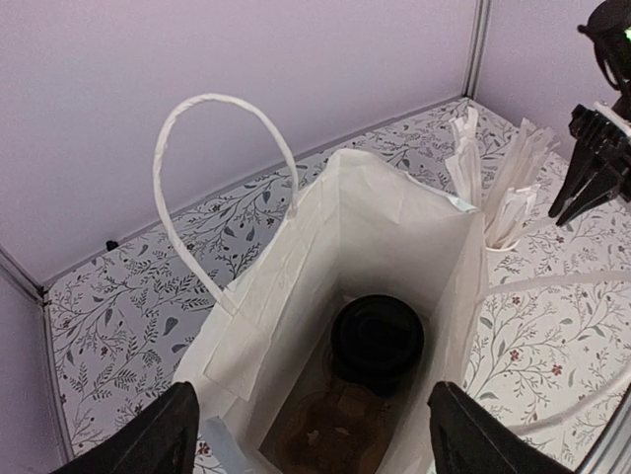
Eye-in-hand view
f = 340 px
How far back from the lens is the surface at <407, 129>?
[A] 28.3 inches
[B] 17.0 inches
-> [A] 28.3 inches
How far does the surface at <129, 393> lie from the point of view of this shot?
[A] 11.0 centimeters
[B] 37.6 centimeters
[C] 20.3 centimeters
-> [B] 37.6 centimeters
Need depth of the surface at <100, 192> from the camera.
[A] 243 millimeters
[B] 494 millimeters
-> [B] 494 millimeters
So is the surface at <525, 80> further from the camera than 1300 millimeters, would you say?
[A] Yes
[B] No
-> [B] No
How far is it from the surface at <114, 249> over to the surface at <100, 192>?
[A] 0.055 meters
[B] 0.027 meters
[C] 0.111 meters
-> [C] 0.111 meters
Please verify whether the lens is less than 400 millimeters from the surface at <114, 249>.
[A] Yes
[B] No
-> [B] No
